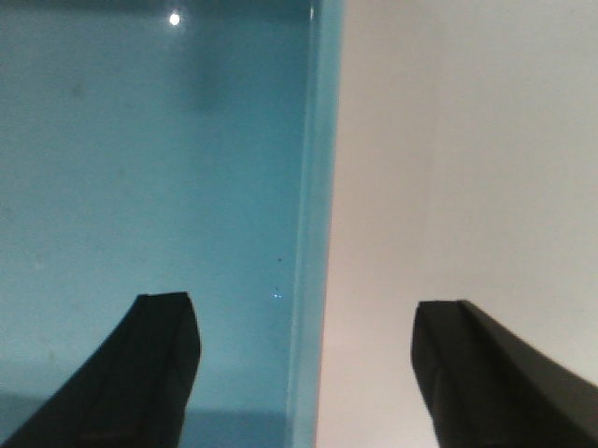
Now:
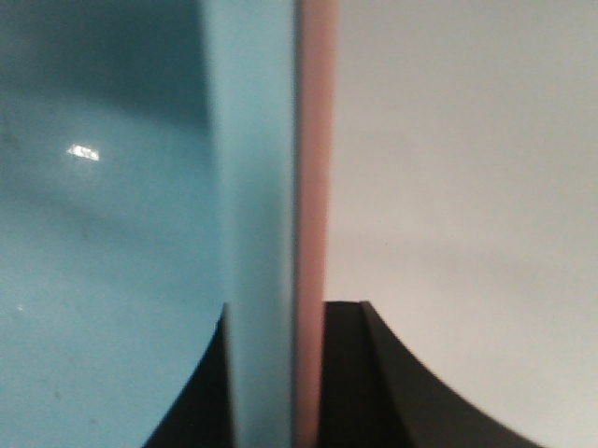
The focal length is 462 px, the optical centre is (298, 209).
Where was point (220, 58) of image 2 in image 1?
out of view
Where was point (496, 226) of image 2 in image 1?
[391, 264]
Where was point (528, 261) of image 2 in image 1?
[440, 296]
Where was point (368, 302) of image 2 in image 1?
on the gripper
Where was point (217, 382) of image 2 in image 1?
on the gripper
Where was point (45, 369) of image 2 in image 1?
out of view
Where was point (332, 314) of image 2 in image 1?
on the gripper
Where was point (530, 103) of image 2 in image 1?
[389, 104]
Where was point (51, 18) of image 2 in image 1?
out of view
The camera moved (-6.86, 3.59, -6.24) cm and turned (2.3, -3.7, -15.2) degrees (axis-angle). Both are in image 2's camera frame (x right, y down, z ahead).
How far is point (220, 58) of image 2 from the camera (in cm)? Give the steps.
Same point in image 1: out of view, so can't triangulate
Depth ~ 17.7 cm
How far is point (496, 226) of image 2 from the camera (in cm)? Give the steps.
Same point in image 1: (391, 264)
Lens distortion: small
Corrected for the turn = (391, 264) rotated by (-2.3, 3.7, 15.2) degrees = (402, 311)
Parallax in x = 402 - 496 = -94 px
Pixels from centre = 402 - 298 = 104 px
Depth = (focal length * move right - pixels from centre * move ahead) / parallax = (462 * (-6.86) - 104 * (-6.24)) / (-94) = (-3169.32 - (-648.96)) / (-94) = -2520.36 / (-94) = 26.8 cm
